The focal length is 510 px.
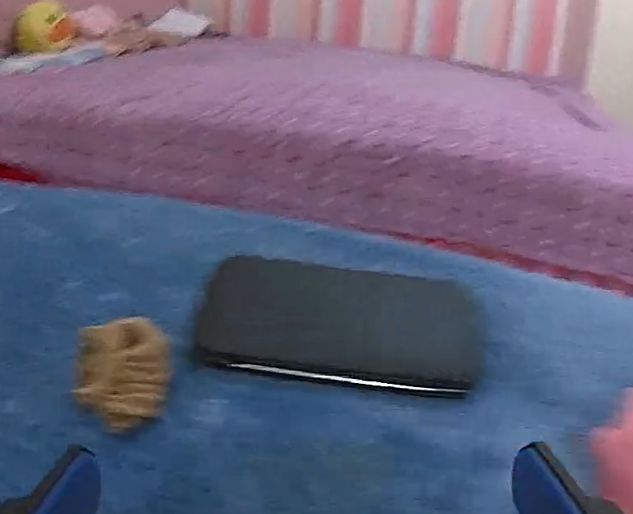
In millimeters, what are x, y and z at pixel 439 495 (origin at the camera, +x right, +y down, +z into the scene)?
(53, 100, 191)

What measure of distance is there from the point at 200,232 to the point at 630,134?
4.252 ft

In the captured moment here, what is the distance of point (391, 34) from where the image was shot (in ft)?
8.54

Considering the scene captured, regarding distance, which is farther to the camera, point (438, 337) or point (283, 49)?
point (283, 49)

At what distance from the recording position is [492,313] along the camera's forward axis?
0.969ft

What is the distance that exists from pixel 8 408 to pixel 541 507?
0.23m

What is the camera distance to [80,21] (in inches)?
70.80

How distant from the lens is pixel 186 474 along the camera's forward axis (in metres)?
0.19

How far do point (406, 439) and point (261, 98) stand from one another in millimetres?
870

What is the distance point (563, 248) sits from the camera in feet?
2.73

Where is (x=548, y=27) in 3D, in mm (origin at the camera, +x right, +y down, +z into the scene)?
(1258, -1273, 2347)

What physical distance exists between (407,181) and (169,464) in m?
0.74

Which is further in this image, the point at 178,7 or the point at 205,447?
the point at 178,7

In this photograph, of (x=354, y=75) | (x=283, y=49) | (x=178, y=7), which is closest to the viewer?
(x=354, y=75)

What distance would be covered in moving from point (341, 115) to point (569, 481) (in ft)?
2.92

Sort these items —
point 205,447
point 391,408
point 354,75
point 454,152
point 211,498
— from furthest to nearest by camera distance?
point 354,75, point 454,152, point 391,408, point 205,447, point 211,498

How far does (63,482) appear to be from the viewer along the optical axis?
83 millimetres

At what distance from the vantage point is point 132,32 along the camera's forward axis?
2.13 meters

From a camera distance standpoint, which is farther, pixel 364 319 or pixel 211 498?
pixel 364 319

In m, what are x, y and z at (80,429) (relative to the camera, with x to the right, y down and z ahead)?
(-0.109, 0.078, 0.205)

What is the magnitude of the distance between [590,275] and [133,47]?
1.83 m

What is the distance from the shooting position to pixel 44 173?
1.04 meters

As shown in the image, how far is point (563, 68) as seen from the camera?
90.72 inches
